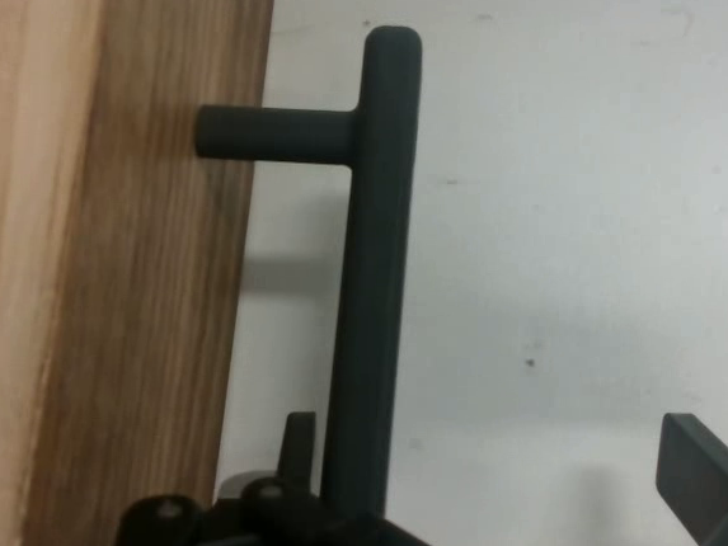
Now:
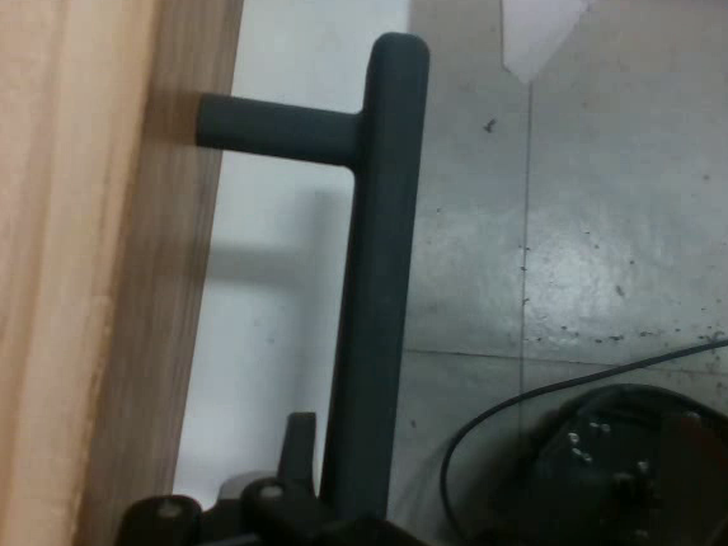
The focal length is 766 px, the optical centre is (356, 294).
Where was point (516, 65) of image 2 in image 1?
out of view
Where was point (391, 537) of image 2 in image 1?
on the gripper
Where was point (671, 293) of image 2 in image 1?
out of view
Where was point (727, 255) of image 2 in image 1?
out of view
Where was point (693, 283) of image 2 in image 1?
out of view
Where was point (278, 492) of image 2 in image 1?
on the gripper
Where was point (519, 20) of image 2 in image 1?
out of view
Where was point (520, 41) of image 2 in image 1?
out of view
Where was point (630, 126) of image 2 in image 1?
out of view
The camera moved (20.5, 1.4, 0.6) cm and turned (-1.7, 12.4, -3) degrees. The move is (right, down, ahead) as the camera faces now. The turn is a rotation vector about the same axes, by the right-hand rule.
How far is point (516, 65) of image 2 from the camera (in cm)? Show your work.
Same point in image 1: out of view, so can't triangulate
Estimated depth ≈ 29.0 cm
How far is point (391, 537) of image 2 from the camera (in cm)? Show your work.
Same point in image 1: it moves with the camera, so can't triangulate
Estimated depth ≈ 10.7 cm
